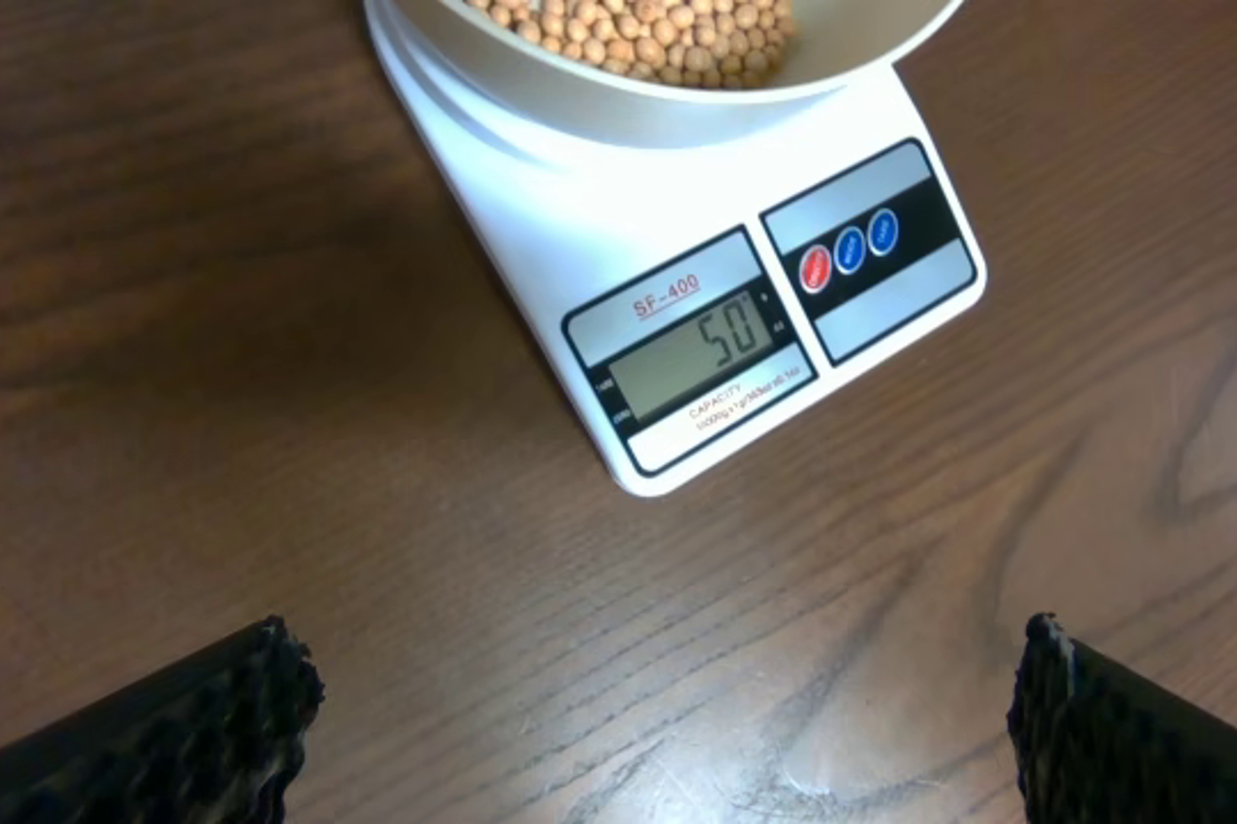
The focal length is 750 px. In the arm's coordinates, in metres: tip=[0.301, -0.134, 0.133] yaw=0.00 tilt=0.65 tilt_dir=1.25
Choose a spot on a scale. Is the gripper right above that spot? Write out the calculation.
Scale: at (727, 271)
Going straight down, the gripper lands at: (559, 588)
Error right in the image ≈ 0.047 m
Error up in the image ≈ 0.098 m
Image right, in the arm's axes = (cos(yaw), sin(yaw)) = (cos(0.00), sin(0.00)) = (1.000, 0.000)
Image up, in the arm's axes = (-sin(yaw), cos(yaw)) = (0.000, 1.000)
Move = error right × image right + error up × image up = 0.047 × (1.000, 0.000) + 0.098 × (0.000, 1.000) = (0.047, 0.098) m
Target = tip + move = (0.301, -0.134) + (0.047, 0.098) = (0.348, -0.036) m
Length of the move = √(0.047² + 0.098²) = 0.109 m
Lined up (within 0.02 m)? 0.109 ≥ 0.02, so no
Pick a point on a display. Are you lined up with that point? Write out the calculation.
Display: at (722, 339)
Going straight down, the gripper lands at: (559, 588)
Error right in the image ≈ 0.046 m
Error up in the image ≈ 0.076 m
Image right, in the arm's axes = (cos(yaw), sin(yaw)) = (cos(0.00), sin(0.00)) = (1.000, 0.000)
Image up, in the arm's axes = (-sin(yaw), cos(yaw)) = (0.000, 1.000)
Move = error right × image right + error up × image up = 0.046 × (1.000, 0.000) + 0.076 × (0.000, 1.000) = (0.046, 0.076) m
Target = tip + move = (0.301, -0.134) + (0.046, 0.076) = (0.347, -0.058) m
Length of the move = √(0.046² + 0.076²) = 0.089 m
Lined up (within 0.02 m)? 0.089 ≥ 0.02, so no
